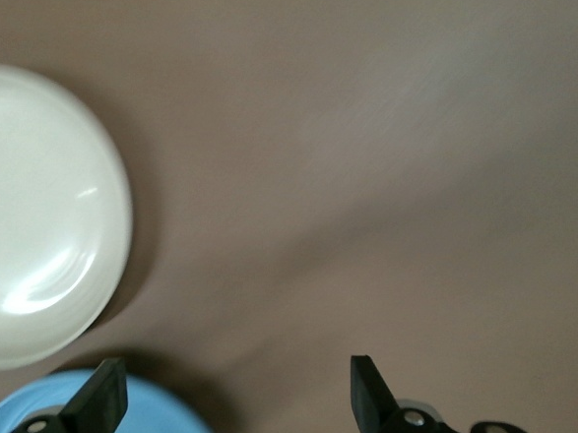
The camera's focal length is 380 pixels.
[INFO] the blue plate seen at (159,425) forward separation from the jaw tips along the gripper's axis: 9.9 cm
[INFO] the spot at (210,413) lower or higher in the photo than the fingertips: lower
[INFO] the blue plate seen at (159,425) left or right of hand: left
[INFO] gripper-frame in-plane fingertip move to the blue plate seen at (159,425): 6.5 cm left, 9.8 cm down
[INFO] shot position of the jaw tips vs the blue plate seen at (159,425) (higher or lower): higher
